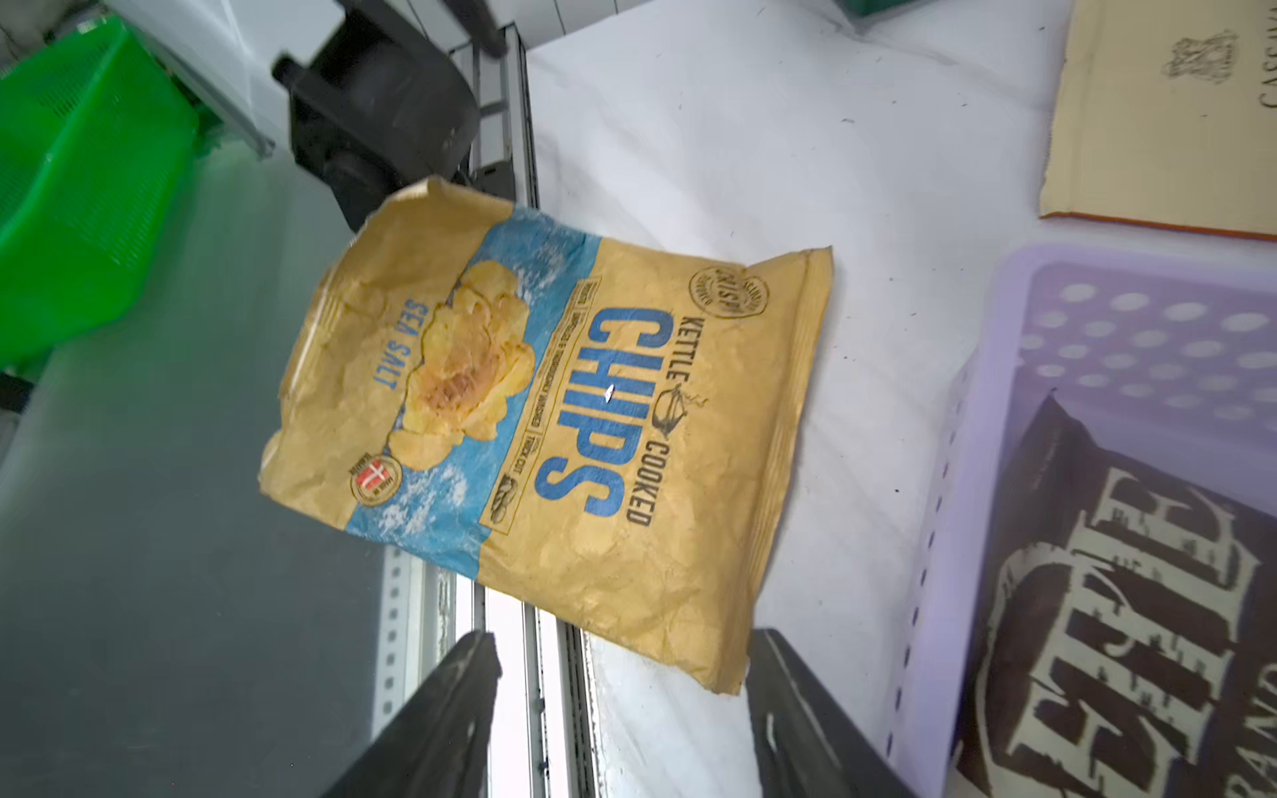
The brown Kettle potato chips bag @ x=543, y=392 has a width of 28.6 centimetres.
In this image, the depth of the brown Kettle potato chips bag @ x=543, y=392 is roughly 25.5 centimetres.
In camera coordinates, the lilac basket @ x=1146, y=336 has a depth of 17.2 centimetres.
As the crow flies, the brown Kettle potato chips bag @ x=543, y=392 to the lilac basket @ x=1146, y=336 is 26.2 centimetres.
